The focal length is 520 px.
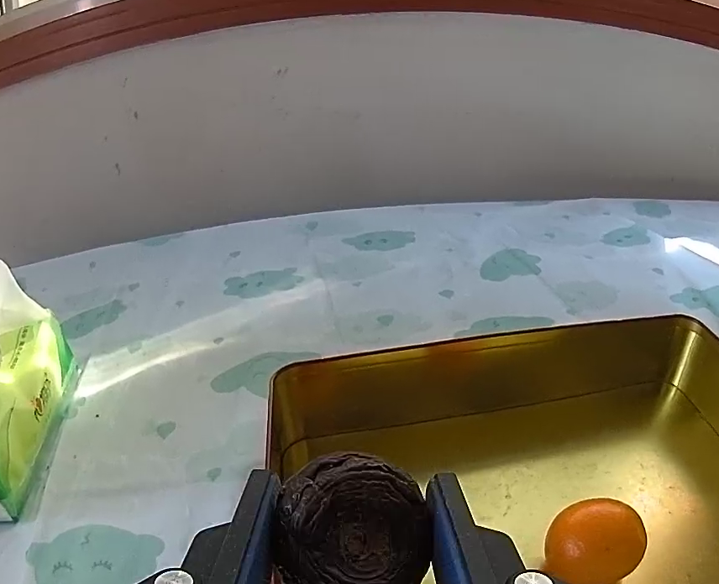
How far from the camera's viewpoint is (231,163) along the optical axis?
0.631 meters

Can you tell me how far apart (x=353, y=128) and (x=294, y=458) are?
0.478m

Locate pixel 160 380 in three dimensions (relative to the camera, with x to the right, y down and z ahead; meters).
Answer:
(-0.127, 0.054, 0.309)

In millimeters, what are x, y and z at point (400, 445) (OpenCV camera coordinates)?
(20, 76, 249)

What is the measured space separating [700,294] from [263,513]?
0.415 metres

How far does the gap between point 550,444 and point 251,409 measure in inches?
6.43

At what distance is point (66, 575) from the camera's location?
180mm

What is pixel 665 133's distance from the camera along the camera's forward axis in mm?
636

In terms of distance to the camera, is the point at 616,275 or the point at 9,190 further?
the point at 9,190

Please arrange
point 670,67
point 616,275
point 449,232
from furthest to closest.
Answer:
point 670,67 > point 449,232 > point 616,275

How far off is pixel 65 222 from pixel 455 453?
637 mm

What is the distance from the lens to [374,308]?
0.372 metres

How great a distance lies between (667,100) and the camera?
0.614 meters

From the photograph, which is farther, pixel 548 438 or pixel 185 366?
pixel 185 366

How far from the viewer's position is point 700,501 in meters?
0.196

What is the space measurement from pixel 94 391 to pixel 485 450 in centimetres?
24.2

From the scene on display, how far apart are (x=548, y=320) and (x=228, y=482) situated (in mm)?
239

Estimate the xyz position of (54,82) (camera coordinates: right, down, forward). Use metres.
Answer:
(-0.396, -0.288, 0.557)

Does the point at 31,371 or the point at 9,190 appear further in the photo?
the point at 9,190

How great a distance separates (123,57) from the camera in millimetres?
557

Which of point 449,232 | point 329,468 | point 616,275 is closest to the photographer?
point 329,468

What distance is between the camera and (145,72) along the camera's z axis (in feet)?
1.869

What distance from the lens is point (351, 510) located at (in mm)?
100
